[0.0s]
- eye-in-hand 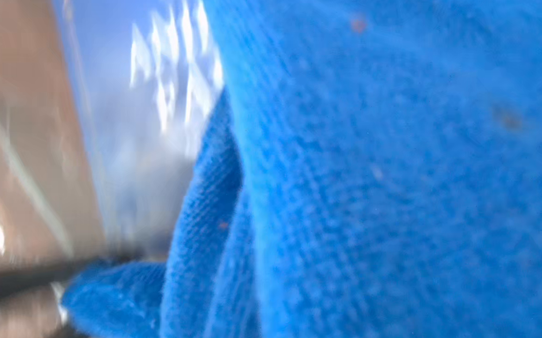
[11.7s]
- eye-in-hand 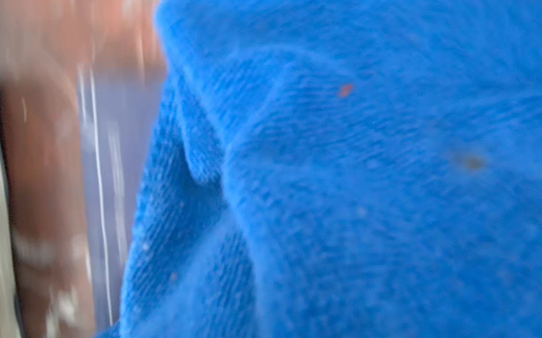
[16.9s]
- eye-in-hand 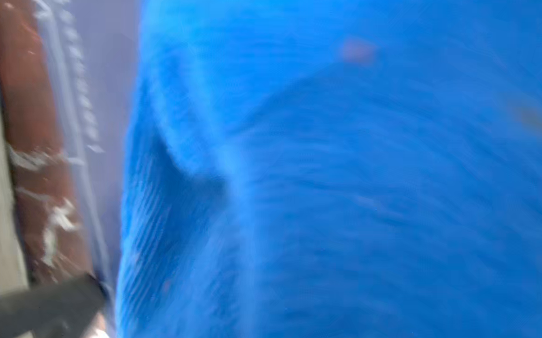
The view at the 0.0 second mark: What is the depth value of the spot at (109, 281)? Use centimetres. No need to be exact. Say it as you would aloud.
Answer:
eleven centimetres
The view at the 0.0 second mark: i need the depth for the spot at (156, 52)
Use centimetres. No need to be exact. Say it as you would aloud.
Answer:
twelve centimetres
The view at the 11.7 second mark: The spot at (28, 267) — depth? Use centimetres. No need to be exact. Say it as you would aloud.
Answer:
sixteen centimetres
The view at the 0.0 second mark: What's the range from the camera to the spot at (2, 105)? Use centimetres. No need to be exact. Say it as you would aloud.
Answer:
nineteen centimetres
